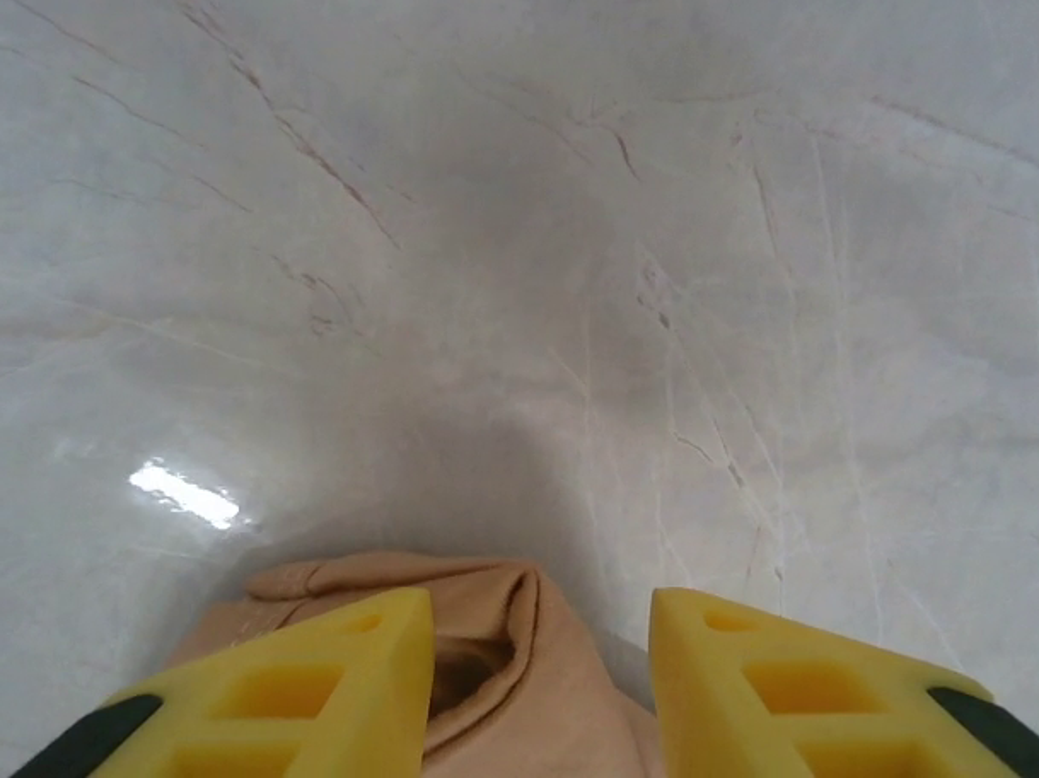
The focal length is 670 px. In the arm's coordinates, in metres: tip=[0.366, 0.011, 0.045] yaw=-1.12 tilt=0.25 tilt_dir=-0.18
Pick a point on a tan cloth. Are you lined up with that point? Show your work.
Tan cloth: at (529, 705)
Spot straight below the gripper: (519, 539)
Offset right in the picture: about 0.000 m
Offset up in the picture: about -0.025 m
Picture right, in the arm's axes = (cos(yaw), sin(yaw)) = (cos(-1.12), sin(-1.12)) = (0.436, -0.900)
Picture up, in the arm's axes = (-sin(yaw), cos(yaw)) = (0.900, 0.436)
Move = offset right * picture right + offset up * picture up = 0.000 * (0.436, -0.900) + (-0.025) * (0.900, 0.436) = (-0.023, -0.011) m
Goal = tip + move = (0.366, 0.011) + (-0.023, -0.011) = (0.343, 0.000) m
Distance to move = sqrt((-0.023)^2 + (-0.011)^2) = 0.025 m
Lined up (within 0.02 m)? 0.025 >= 0.02, so no
